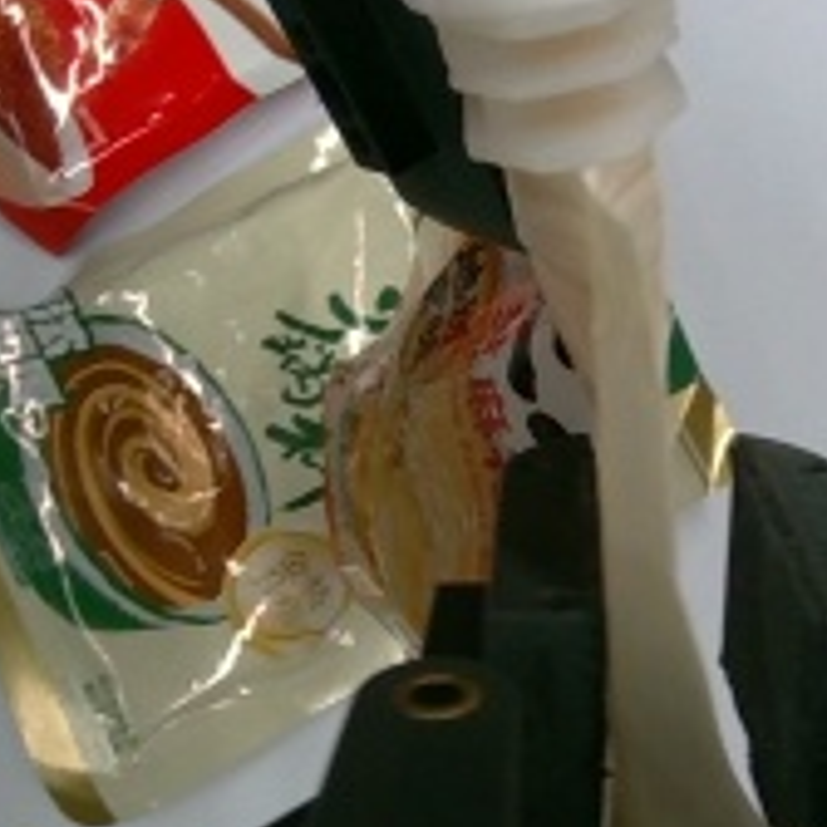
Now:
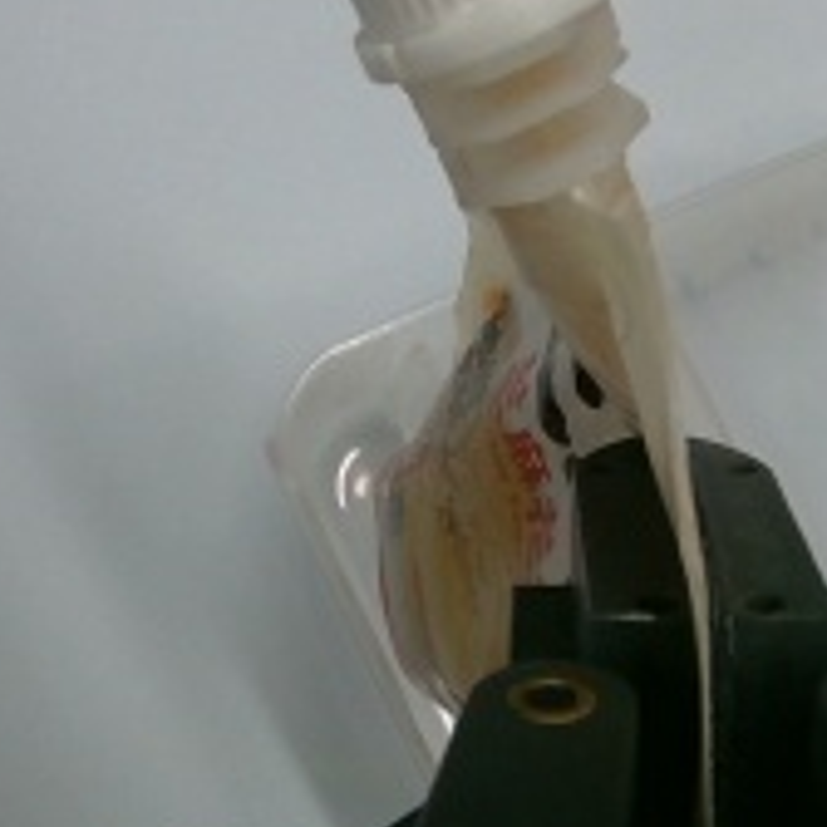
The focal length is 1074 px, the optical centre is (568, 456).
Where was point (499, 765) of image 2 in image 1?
on the gripper
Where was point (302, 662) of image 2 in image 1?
out of view
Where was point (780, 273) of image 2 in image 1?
out of view
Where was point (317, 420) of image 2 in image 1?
out of view
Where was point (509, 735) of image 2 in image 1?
on the gripper
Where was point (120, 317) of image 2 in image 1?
out of view
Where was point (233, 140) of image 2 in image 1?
out of view
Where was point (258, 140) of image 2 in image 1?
out of view
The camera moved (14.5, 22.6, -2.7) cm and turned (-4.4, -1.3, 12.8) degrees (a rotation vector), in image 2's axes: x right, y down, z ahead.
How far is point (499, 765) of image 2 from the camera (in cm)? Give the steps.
Match in image 1: it moves with the camera, so can't triangulate
Depth ≈ 6.5 cm
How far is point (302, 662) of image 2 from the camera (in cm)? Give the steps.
Match in image 1: out of view, so can't triangulate
Depth ≈ 26.5 cm
